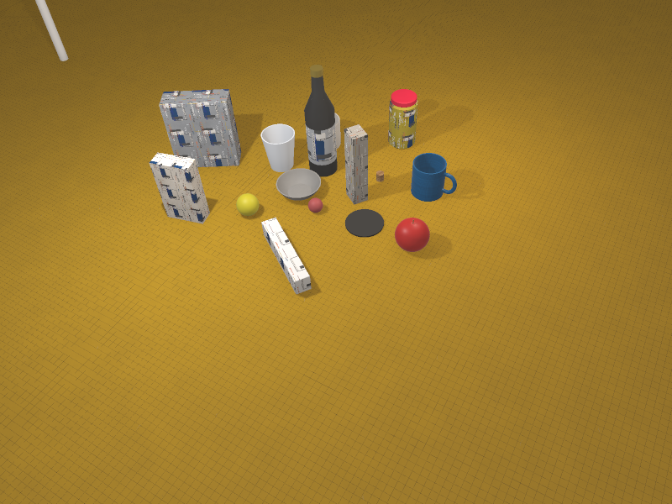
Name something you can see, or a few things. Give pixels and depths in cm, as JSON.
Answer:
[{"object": "cup", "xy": [279, 152], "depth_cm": 153.8}, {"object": "bowl", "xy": [298, 184], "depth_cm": 155.6}, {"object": "bottle", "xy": [320, 127], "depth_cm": 146.1}, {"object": "mug", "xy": [430, 182], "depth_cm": 145.0}]

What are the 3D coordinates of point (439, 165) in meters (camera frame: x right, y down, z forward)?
(0.264, -0.221, 1.493)

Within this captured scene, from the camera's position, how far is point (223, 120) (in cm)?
151.5

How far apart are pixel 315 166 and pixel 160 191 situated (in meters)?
0.401

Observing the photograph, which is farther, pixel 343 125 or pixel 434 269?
pixel 343 125

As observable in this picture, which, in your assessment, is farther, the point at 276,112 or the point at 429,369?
the point at 276,112

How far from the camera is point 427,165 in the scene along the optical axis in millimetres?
1511

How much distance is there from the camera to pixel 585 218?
1.432 m

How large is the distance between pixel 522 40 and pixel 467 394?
1.406 m

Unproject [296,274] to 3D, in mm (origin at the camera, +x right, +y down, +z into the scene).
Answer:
(-86, 49, 1289)

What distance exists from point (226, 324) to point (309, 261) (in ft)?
0.808

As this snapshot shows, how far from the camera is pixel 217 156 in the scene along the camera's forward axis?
5.251ft

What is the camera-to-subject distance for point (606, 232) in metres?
1.399

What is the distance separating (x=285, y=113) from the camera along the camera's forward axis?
1.787m

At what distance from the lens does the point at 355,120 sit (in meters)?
1.749

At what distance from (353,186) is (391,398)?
0.557 metres

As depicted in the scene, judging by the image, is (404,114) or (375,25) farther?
(375,25)

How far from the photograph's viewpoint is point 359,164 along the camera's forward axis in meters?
1.410
